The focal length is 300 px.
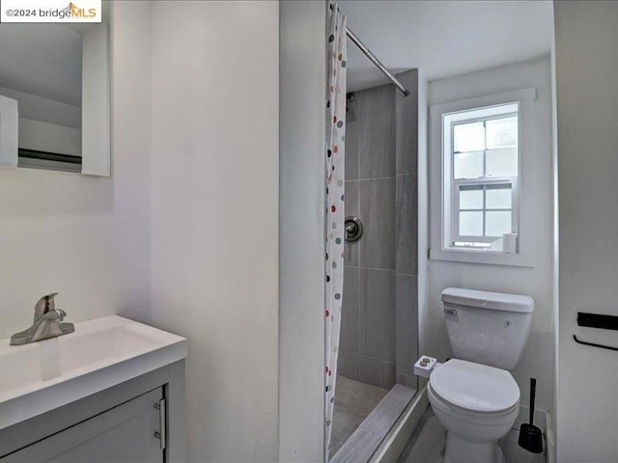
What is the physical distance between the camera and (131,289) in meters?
1.20

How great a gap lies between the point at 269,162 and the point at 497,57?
177 cm

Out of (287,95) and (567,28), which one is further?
(567,28)

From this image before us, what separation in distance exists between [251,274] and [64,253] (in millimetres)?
670

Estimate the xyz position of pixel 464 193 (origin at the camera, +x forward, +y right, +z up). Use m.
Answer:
(2.14, 1.10, 0.27)

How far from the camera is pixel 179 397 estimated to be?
3.07 ft

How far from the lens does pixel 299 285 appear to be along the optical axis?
94 cm

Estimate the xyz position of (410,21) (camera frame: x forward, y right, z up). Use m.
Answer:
(1.51, 0.50, 1.04)

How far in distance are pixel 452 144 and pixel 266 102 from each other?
1.73m

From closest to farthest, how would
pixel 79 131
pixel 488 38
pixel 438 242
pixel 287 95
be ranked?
pixel 287 95
pixel 79 131
pixel 488 38
pixel 438 242

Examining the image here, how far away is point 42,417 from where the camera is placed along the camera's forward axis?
2.18 ft

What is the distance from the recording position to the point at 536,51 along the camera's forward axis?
175cm

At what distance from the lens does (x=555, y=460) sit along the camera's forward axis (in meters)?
1.41

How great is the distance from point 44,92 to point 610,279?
2.15 m

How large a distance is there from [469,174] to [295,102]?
5.46 ft

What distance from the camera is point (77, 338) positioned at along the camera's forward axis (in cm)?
96

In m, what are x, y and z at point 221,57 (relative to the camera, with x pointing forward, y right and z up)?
(1.00, -0.29, 0.58)

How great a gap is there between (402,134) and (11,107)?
1.93 m

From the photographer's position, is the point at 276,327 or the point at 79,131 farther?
the point at 79,131

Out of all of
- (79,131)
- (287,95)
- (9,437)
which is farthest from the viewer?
(79,131)

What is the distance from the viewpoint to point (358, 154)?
89.2 inches

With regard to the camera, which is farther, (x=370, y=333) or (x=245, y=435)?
(x=370, y=333)

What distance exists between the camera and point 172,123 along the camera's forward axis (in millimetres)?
1175
